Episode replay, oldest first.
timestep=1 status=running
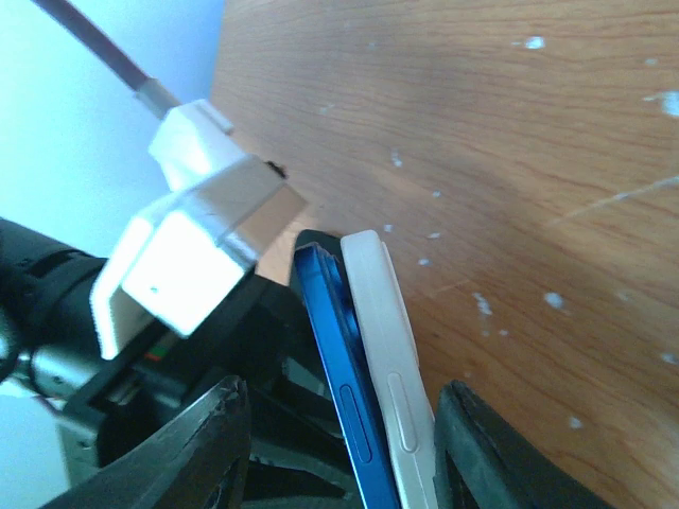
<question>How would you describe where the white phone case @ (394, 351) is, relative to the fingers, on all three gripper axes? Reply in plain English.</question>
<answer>1.2 cm right, 0.6 cm up and 0.8 cm forward in the hand's frame.</answer>
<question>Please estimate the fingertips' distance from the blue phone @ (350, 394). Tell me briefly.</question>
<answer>roughly 0.2 cm</answer>
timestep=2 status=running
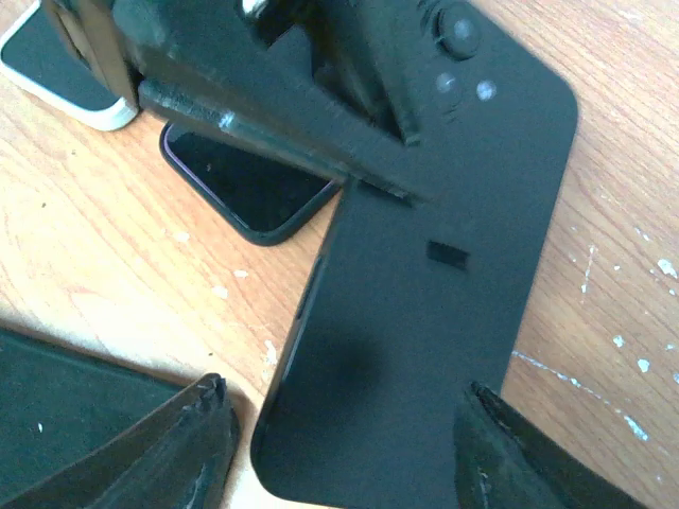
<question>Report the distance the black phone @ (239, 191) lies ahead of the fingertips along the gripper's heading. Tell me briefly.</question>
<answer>9.4 cm ahead.</answer>
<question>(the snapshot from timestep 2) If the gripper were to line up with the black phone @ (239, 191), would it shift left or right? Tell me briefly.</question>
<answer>left</answer>
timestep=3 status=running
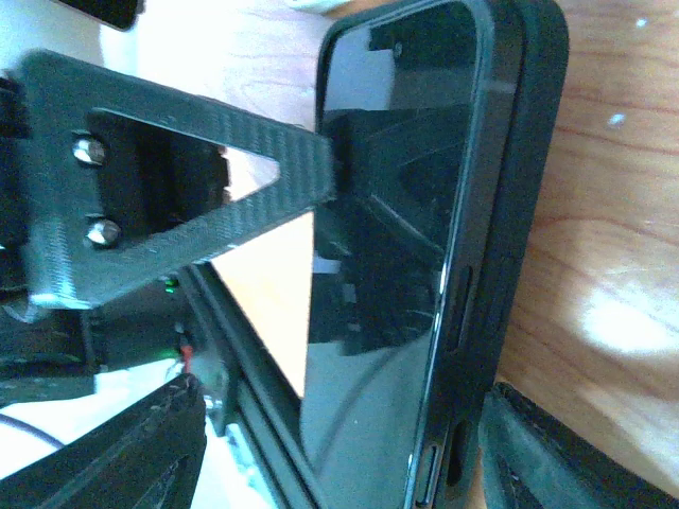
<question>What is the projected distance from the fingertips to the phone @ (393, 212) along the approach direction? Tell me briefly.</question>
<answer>Looks like 2.4 cm.</answer>
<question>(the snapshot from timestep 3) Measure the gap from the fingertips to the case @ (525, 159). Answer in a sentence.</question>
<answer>The gap is 6.3 cm.</answer>
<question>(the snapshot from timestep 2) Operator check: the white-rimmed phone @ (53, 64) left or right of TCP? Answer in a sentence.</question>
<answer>Pretty sure it's left.</answer>
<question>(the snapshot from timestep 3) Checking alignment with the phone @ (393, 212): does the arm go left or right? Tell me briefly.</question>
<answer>Right!</answer>
